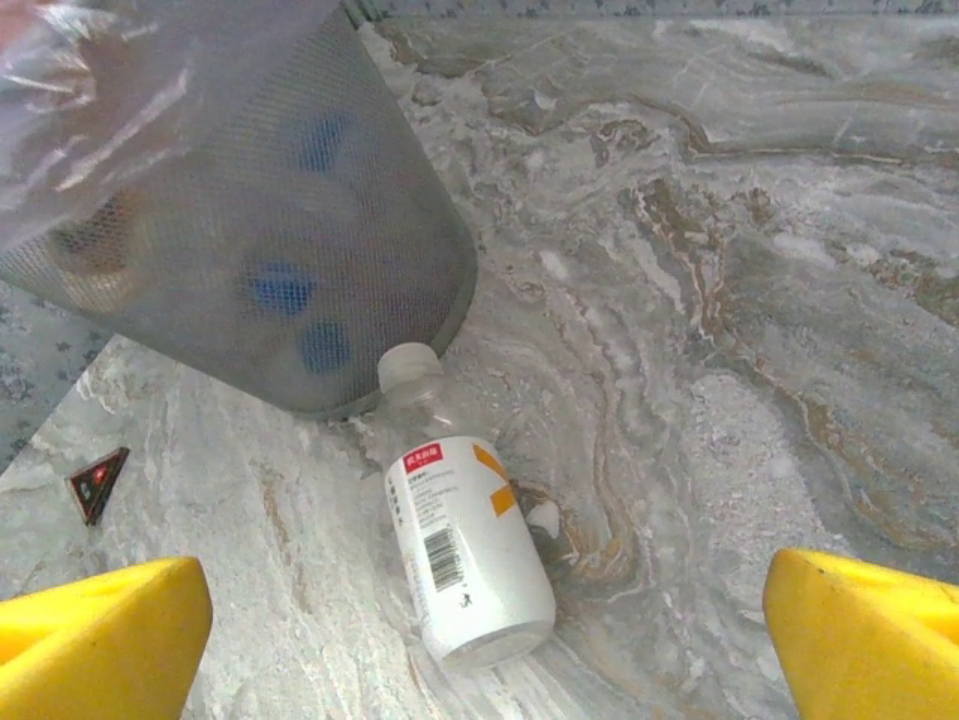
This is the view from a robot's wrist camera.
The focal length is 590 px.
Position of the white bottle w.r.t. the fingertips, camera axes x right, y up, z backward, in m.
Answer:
(0.000, -0.072, -0.169)
